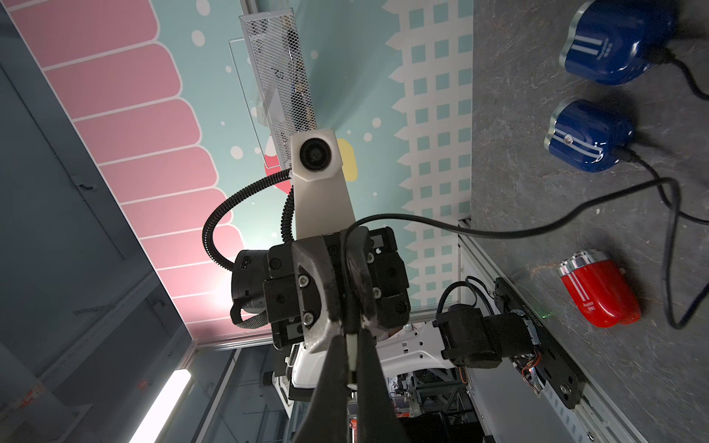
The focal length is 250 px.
point [233, 229] farther than point [596, 275] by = 47 centimeters
point [556, 68] distance from viewpoint = 29 centimeters
depth at point [265, 37] = 40 centimeters
est. distance point [574, 297] to point [170, 158] = 83 centimeters
point [148, 168] camera range = 65 centimeters
